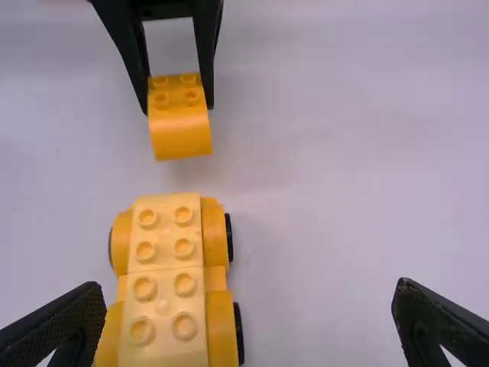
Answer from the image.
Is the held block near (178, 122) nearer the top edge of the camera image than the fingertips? yes
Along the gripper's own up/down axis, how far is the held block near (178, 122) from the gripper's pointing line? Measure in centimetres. up by 3.4 cm
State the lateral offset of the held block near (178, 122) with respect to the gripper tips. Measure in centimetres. left by 3.7 cm
